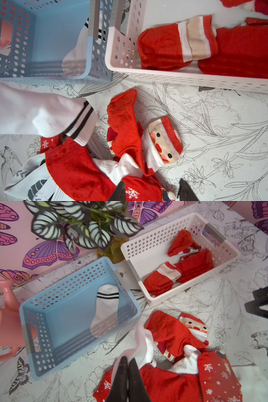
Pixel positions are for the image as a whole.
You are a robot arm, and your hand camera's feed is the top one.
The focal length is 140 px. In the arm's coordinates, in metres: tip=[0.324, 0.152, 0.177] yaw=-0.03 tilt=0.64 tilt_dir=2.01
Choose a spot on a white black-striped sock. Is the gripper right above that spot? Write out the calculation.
White black-striped sock: at (23, 112)
Where the gripper would land: (180, 151)
Offset right in the picture ~ -0.182 m
Offset up in the picture ~ 0.055 m
Picture right, in the arm's axes = (cos(yaw), sin(yaw)) = (cos(-0.03), sin(-0.03)) = (1.000, -0.030)
Picture up, in the arm's axes = (-sin(yaw), cos(yaw)) = (0.030, 1.000)
Move = offset right * picture right + offset up * picture up = -0.182 * (1.000, -0.030) + 0.055 * (0.030, 1.000) = (-0.180, 0.060) m
Target = tip + move = (0.324, 0.152) + (-0.180, 0.060) = (0.144, 0.212) m
Length of the move = sqrt((-0.180)**2 + 0.060**2) = 0.190 m
Lined up (within 0.02 m)? 0.190 >= 0.02, so no
